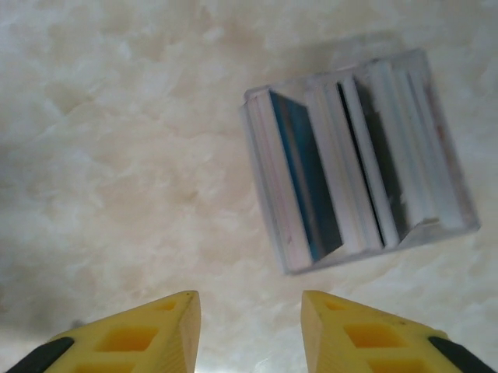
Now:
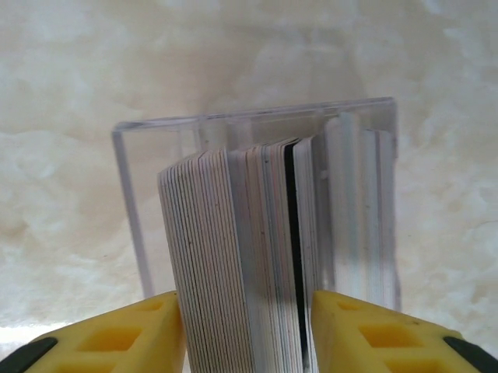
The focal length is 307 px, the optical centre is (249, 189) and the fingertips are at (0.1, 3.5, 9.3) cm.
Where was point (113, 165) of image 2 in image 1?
[243, 149]
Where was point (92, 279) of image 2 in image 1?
[235, 226]
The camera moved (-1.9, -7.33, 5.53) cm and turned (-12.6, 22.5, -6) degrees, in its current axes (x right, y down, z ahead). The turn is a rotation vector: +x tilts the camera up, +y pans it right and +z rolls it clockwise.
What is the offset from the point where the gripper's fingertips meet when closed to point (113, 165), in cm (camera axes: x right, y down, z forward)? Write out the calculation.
Same point in image 1: (243, 149)
Lens distortion: small
Without the rotation = (243, 149) rotated by (12.6, -22.5, 6) degrees = (119, 62)
Shift in y = 62 - 165 = -103 px
Pixels from centre = 62 - 189 = -127 px
Depth = (focal length · move down - pixels from centre · move ahead) / shift = (307 · (-7.33) - (-127) · 5.53) / (-103) = (-2250.31 - (-702.31)) / (-103) = -1548 / (-103) = 15.0 cm
Right of the camera = (x - centre x) · depth / focal length = (113 - 249) · 15.0 / 307 = -6.6 cm
Down from the camera = (y - centre y) · depth / focal length = (165 - 189) · 15.0 / 307 = -1.2 cm
Offset = (right, down, depth) - fingertips = (-6.6, -1.2, 15.0) - (0.1, 3.5, 9.3) = (-6.7, -4.7, 5.7) cm
Between the fingers? no
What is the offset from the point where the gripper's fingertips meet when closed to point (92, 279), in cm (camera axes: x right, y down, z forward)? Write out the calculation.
Same point in image 1: (235, 226)
Lens distortion: small
Without the rotation = (235, 226) rotated by (12.6, -22.5, 6) degrees = (104, 149)
Shift in y = 149 - 279 = -130 px
Pixels from centre = 149 - 189 = -40 px
Depth = (focal length · move down - pixels from centre · move ahead) / shift = (307 · (-7.33) - (-40) · 5.53) / (-130) = (-2250.31 - (-221.2)) / (-130) = -2029.11 / (-130) = 15.6 cm
Right of the camera = (x - centre x) · depth / focal length = (92 - 249) · 15.6 / 307 = -8.0 cm
Down from the camera = (y - centre y) · depth / focal length = (279 - 189) · 15.6 / 307 = 4.6 cm
Offset = (right, down, depth) - fingertips = (-8.0, 4.6, 15.6) - (0.1, 3.5, 9.3) = (-8.1, 1.1, 6.3) cm
Between the fingers? no
